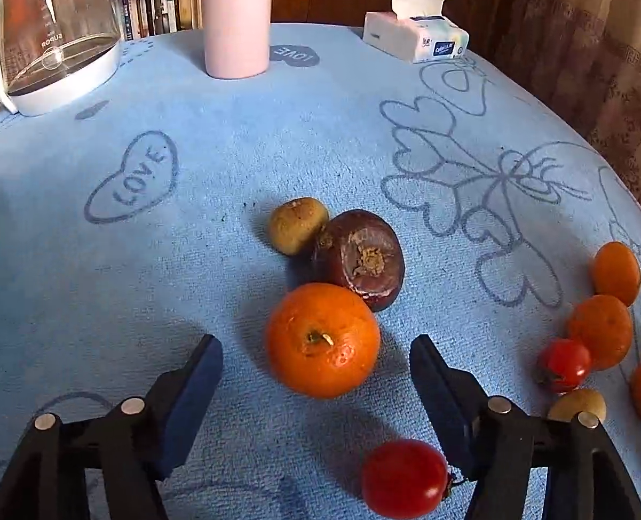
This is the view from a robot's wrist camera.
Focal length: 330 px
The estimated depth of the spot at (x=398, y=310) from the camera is 13.9 cm.
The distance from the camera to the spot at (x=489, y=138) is 24.3 cm.
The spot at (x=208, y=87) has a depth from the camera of 24.4 cm.
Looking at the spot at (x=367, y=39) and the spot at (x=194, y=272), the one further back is the spot at (x=367, y=39).
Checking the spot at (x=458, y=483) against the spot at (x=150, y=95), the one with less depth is the spot at (x=458, y=483).
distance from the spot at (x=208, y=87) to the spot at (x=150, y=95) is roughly 5.3 cm
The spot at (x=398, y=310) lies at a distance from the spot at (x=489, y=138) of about 19.8 cm.
